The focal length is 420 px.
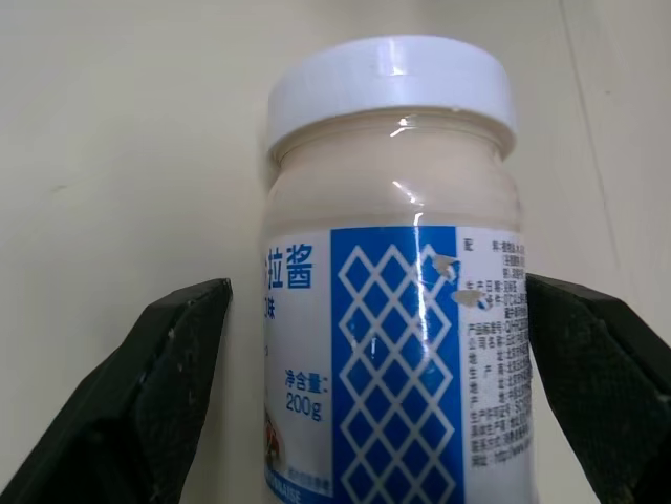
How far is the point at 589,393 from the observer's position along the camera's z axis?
70mm

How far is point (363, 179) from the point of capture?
2.94 inches

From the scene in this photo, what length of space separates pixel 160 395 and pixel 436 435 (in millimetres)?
45

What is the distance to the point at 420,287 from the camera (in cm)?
7.0

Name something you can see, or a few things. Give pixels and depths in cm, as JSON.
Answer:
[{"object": "white jar", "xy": [387, 169], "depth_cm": 7.5}]

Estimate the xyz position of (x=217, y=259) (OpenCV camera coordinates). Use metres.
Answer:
(-0.029, 0.002, 0.107)

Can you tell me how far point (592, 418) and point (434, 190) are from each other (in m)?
0.047

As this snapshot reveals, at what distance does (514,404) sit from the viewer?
0.075 m

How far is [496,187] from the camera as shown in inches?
3.16

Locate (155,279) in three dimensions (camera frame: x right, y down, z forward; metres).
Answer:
(-0.043, 0.007, 0.101)

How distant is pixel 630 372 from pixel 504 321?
2.0 cm

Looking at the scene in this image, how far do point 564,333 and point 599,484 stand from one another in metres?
0.025

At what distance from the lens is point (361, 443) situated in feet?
0.230

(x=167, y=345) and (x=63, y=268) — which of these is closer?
(x=167, y=345)

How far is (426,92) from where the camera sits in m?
0.076

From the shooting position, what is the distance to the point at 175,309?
2.80 inches

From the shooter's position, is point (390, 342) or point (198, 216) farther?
point (198, 216)
